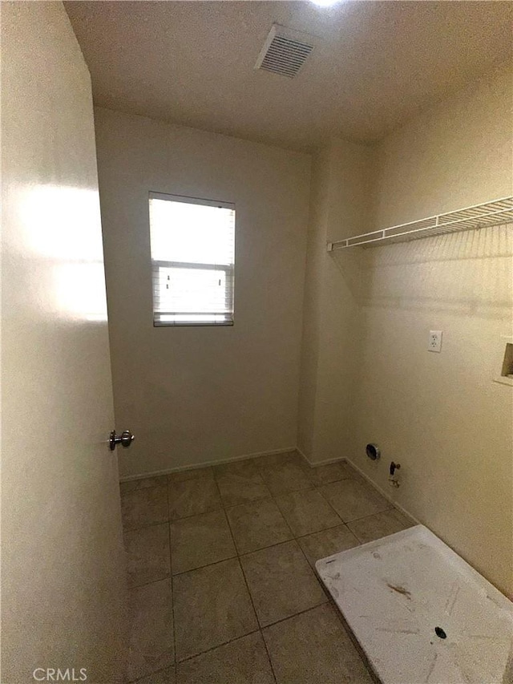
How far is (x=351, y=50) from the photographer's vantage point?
1.24 m

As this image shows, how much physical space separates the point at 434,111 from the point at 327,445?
2.38 metres

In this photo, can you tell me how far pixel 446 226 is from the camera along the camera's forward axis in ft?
4.66

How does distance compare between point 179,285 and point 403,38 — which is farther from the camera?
point 179,285

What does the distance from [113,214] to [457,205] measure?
6.69 ft

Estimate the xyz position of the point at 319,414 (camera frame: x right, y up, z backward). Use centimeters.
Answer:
(53, -61, -230)

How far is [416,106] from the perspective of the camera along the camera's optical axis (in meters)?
1.58

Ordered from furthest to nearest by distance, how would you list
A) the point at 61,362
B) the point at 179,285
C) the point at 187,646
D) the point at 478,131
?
the point at 179,285
the point at 478,131
the point at 187,646
the point at 61,362

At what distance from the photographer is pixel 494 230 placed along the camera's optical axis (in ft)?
4.28

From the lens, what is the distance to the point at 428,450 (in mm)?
1660

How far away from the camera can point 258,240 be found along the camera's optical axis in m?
2.13

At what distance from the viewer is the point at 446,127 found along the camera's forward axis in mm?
1499

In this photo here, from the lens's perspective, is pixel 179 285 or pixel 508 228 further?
pixel 179 285

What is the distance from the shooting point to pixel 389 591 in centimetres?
131

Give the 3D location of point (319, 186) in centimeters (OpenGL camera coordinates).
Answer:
(49, 120, -211)

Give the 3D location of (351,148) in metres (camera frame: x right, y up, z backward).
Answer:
(0.69, 1.41, -2.00)

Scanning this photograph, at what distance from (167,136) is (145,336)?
53.6 inches

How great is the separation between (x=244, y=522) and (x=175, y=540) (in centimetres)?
43

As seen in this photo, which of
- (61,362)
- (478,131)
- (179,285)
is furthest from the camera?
(179,285)

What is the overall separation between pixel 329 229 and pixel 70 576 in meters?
2.19

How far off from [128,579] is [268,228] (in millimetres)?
2366

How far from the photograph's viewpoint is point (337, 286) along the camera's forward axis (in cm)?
214

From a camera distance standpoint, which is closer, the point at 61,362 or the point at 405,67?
the point at 61,362
